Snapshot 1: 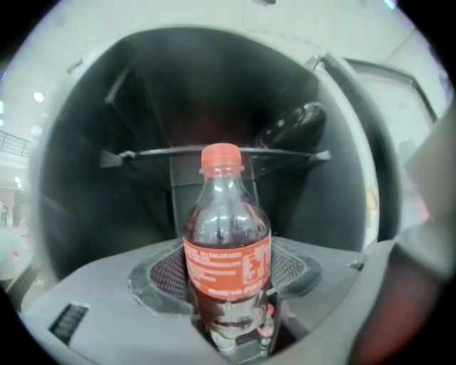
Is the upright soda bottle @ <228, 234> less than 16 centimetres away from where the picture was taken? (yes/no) Yes.
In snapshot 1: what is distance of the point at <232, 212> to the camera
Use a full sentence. The depth of the point at <232, 212> is 8.0 centimetres.
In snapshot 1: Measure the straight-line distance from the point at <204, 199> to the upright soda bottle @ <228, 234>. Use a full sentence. The Euclidean distance from the point at <204, 199> to the upright soda bottle @ <228, 234> measures 3.8 centimetres.
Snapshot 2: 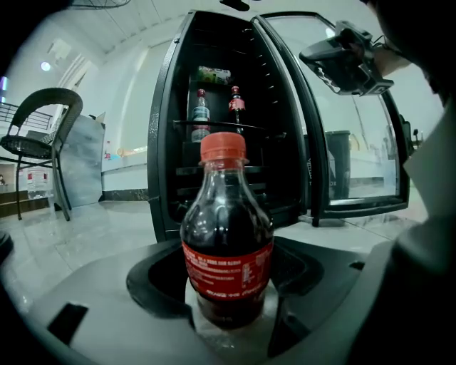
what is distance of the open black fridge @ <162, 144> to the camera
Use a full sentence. From the look of it, the open black fridge @ <162, 144> is 16.0 centimetres from the camera.
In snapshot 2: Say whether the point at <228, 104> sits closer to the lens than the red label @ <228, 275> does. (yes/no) No.
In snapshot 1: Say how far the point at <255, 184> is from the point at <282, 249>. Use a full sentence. The real-world distance between the point at <255, 184> and the point at <282, 249> is approximately 30.6 centimetres.
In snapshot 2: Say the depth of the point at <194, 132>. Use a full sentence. The photo places the point at <194, 132> at a depth of 33.7 centimetres.
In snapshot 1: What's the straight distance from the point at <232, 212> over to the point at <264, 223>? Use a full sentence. As the crow flies, the point at <232, 212> to the point at <264, 223> is 3.0 centimetres.
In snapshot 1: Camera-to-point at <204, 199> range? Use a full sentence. Measured from the camera, the point at <204, 199> is 9.4 centimetres away.
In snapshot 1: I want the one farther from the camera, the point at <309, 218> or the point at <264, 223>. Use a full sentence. Of the point at <309, 218> and the point at <264, 223>, the more distant from the viewpoint is the point at <309, 218>.
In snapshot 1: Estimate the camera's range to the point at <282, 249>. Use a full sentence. The camera's distance to the point at <282, 249> comes out to 7.5 centimetres.
